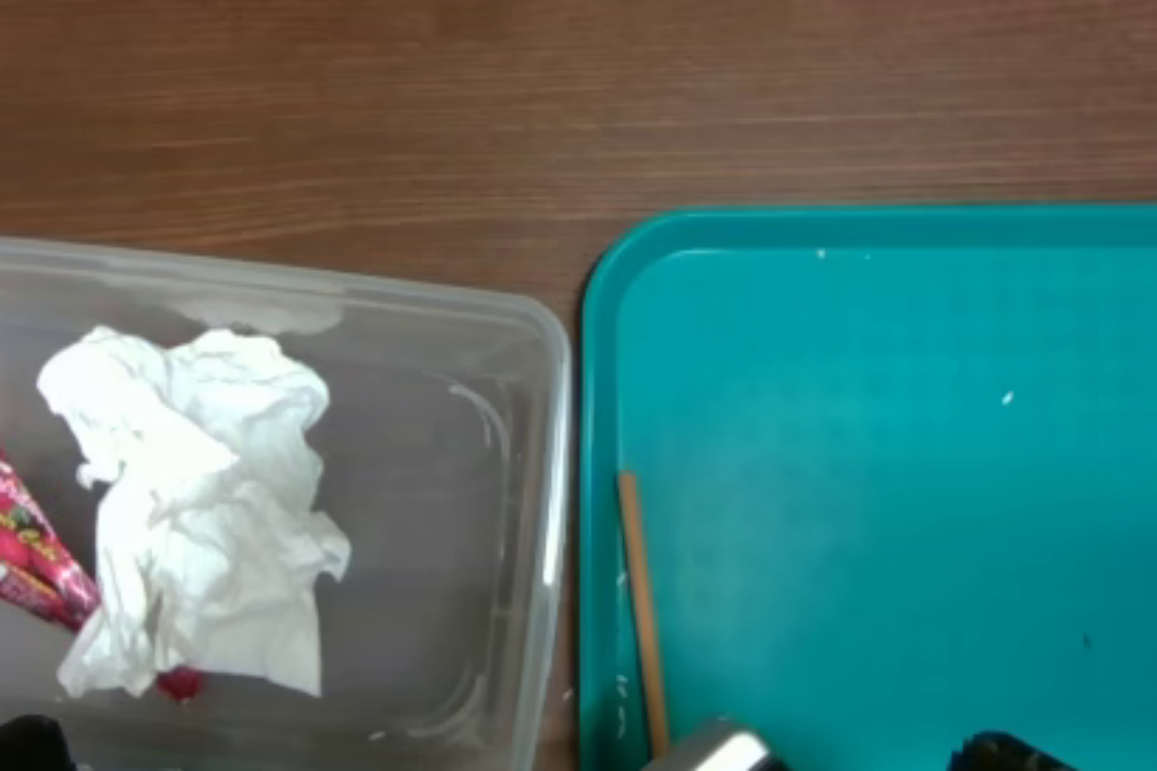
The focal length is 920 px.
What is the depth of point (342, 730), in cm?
38.1
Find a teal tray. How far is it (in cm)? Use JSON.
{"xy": [966, 417], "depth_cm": 38.4}
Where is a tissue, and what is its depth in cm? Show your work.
Pixel: (190, 415)
Edge pixels: (183, 346), (208, 672)
Span in pixels = sqrt((208 - 183)^2 + (672 - 346)^2) = 327 px
Physical span: about 12.7 cm
Distance from the camera = focal length * physical span / span in pixels = 920 * 12.7 / 327 = 35.7 cm
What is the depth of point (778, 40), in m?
0.406
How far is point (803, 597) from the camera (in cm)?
37.9
